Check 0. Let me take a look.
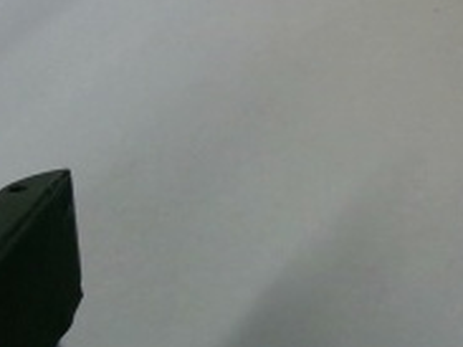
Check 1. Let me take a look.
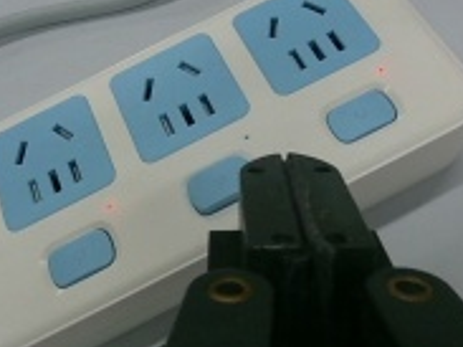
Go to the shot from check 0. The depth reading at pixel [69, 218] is 0.094 meters.
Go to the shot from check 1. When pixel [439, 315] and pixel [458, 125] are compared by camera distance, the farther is pixel [458, 125].
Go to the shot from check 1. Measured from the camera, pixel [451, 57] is 0.150 meters away.
